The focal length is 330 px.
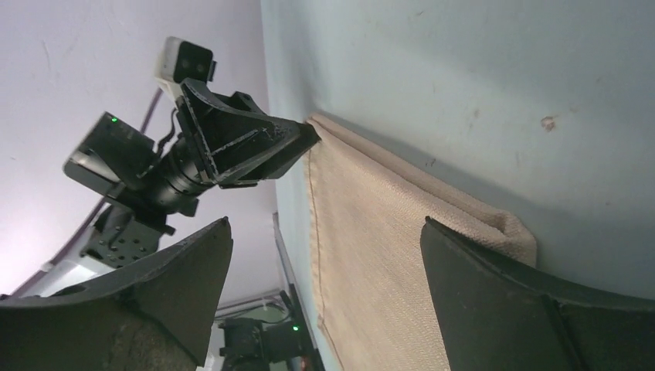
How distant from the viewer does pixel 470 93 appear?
113 mm

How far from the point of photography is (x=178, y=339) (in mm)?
94

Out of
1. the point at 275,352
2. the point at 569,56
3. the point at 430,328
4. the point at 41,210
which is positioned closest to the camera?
the point at 569,56

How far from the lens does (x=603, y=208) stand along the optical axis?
3.03 inches

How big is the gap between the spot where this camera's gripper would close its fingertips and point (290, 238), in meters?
0.462

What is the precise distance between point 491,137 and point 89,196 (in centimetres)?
75.3

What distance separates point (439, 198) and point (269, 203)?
27.62 inches

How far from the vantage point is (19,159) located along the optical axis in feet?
1.875

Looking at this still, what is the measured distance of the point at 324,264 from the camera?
351 millimetres

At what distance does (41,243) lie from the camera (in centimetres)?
66.4

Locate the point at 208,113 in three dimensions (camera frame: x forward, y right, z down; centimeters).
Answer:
(28.1, -10.3, -6.1)

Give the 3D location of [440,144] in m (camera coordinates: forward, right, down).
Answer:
(0.133, 0.044, -0.017)

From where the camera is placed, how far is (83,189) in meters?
0.635

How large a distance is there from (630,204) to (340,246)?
228mm

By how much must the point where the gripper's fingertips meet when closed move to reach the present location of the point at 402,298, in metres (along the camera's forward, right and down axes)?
(0.034, 0.042, 0.045)

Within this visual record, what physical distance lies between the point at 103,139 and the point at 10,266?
1.991ft

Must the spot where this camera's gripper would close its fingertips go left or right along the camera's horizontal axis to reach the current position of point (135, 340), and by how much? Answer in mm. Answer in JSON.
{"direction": "left", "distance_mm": 42}

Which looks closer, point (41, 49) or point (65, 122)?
point (41, 49)

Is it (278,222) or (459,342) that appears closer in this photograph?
(459,342)

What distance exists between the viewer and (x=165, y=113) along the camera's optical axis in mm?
611

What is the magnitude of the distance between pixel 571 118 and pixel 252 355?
0.571 metres

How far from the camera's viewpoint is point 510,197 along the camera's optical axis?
103 millimetres

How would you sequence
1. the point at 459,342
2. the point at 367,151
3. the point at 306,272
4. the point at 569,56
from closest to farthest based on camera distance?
the point at 569,56 < the point at 459,342 < the point at 367,151 < the point at 306,272

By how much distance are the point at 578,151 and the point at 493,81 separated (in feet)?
0.111

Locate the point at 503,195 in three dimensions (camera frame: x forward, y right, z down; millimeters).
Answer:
(105, 55, 3)

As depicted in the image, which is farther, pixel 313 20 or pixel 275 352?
pixel 275 352

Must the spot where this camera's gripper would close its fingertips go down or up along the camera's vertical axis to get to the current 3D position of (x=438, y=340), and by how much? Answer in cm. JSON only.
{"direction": "down", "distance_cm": 5.5}
